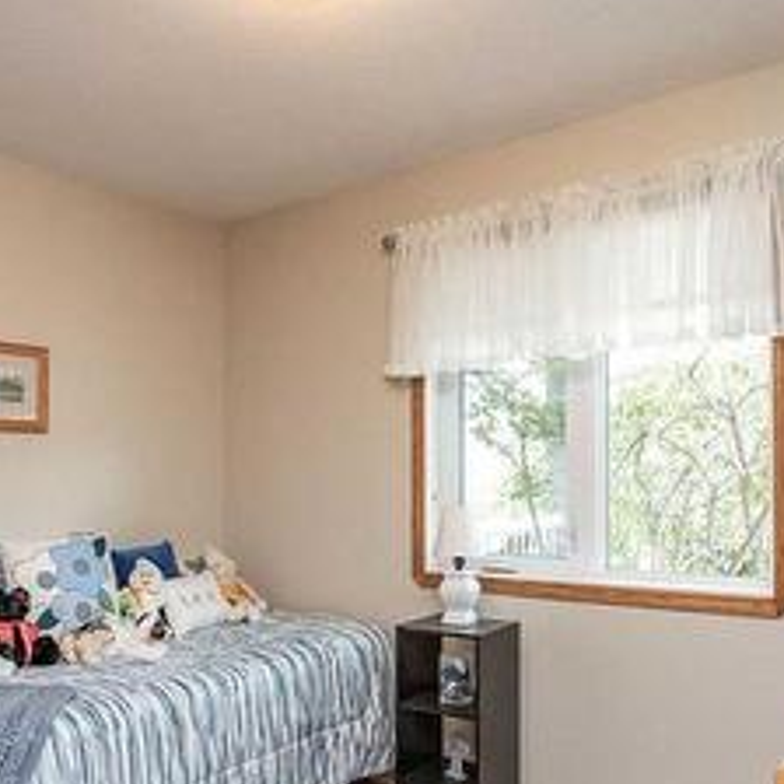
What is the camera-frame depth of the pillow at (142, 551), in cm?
308.6
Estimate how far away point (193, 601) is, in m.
2.94
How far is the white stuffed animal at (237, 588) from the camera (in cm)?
315.3
